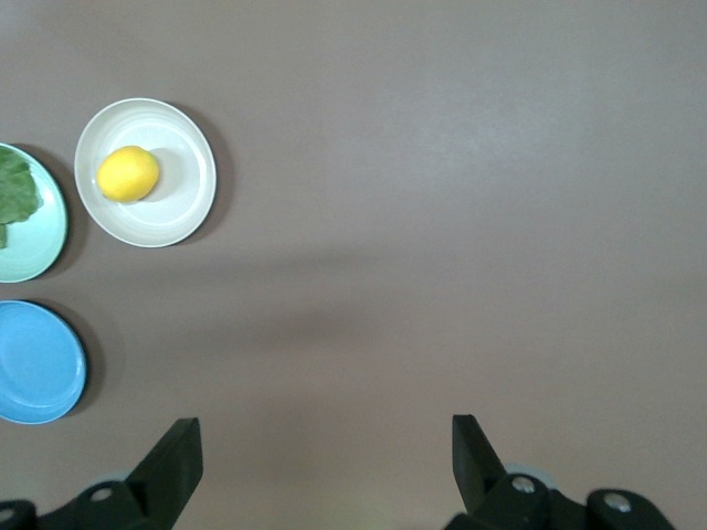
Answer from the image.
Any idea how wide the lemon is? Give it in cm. 7.7
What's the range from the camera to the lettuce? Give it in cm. 60.0
